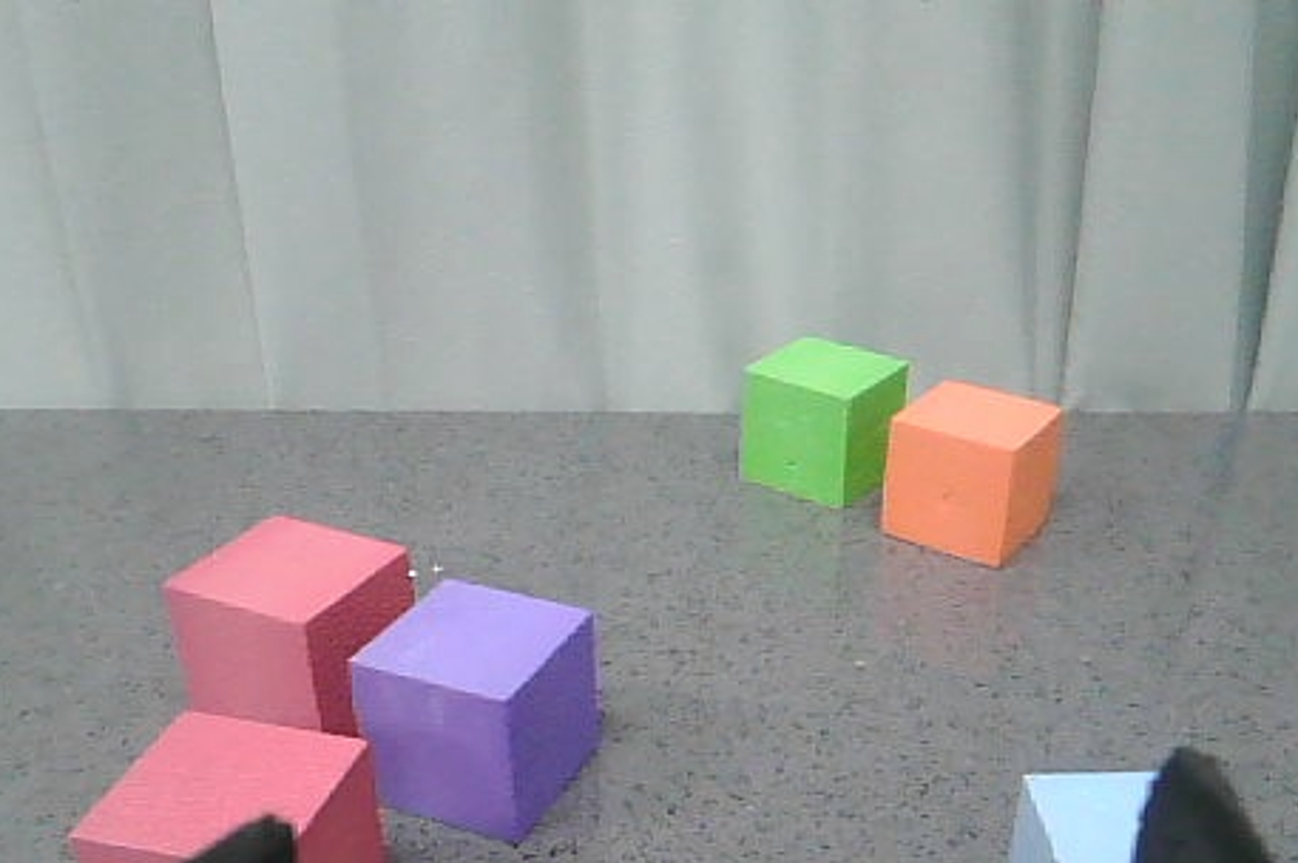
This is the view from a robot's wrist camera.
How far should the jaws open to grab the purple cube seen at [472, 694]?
9.1 centimetres
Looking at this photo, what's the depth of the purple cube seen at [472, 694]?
44.3 centimetres
